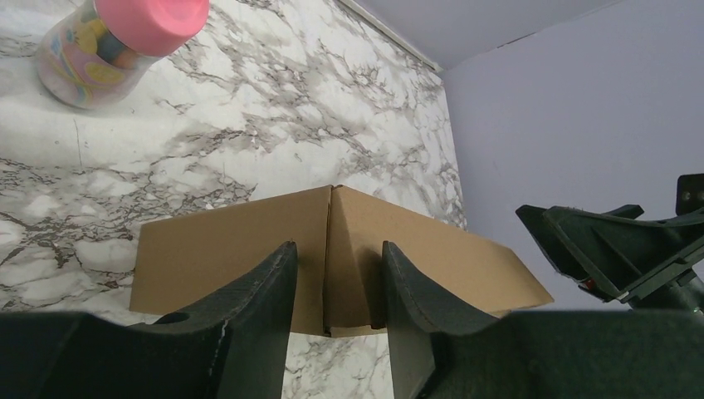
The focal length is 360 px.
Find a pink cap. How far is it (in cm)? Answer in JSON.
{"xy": [153, 25], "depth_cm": 16.5}
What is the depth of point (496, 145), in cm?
81.6
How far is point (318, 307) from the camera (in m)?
0.138
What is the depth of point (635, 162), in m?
0.668
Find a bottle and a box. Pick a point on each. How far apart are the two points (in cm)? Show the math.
Bottle: at (101, 47), depth ≈ 18.5 cm
Box: at (203, 247), depth ≈ 19.8 cm
Difference across the image ≈ 11.5 cm
Depth difference = 19.8 - 18.5 = 1.3 cm
Distance = √(difference across the image² + depth difference²) = √(11.5² + 1.3²) = 11.6 cm
